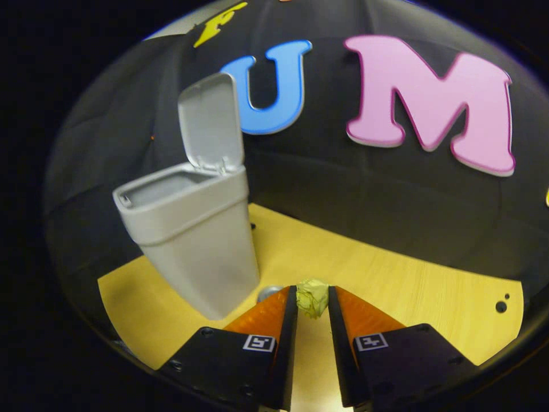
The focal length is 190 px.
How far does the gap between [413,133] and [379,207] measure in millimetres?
200

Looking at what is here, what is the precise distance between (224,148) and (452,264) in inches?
23.32

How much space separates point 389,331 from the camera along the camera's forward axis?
54 millimetres

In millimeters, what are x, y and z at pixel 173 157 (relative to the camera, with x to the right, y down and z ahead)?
(-408, -215, 623)

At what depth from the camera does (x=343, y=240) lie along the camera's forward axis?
47.4 cm

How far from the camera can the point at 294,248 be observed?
0.483 metres

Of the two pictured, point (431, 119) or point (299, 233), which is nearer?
point (431, 119)

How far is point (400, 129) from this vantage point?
0.239m

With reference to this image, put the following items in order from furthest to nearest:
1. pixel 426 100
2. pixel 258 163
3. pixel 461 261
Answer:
pixel 258 163 → pixel 461 261 → pixel 426 100

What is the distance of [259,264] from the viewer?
1.488 ft

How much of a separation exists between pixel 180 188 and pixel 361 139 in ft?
1.258

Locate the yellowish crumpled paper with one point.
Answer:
(313, 298)

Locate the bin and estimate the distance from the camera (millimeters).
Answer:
(202, 252), 235 millimeters

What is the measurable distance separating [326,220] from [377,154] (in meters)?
0.255

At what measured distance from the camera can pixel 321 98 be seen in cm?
30.2

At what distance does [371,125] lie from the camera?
0.271 metres

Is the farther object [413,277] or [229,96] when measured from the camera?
[413,277]

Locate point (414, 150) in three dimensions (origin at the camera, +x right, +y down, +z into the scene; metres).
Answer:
(0.242, -0.117, 0.242)

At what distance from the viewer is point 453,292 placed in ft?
0.728
